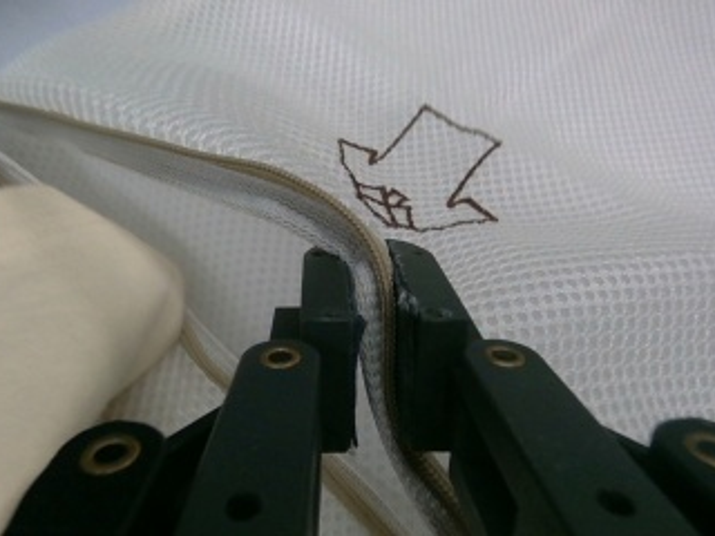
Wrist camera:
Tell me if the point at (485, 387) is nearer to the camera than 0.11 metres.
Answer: yes
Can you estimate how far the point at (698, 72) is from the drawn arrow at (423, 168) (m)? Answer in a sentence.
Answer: As the crow flies, the drawn arrow at (423, 168) to the point at (698, 72) is 0.150 metres.
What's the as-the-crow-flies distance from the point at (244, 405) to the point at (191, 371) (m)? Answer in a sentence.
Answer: The segment joining the point at (244, 405) and the point at (191, 371) has a length of 0.097 metres.
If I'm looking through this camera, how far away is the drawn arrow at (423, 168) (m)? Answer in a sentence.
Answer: In camera coordinates, the drawn arrow at (423, 168) has a depth of 0.204 metres.
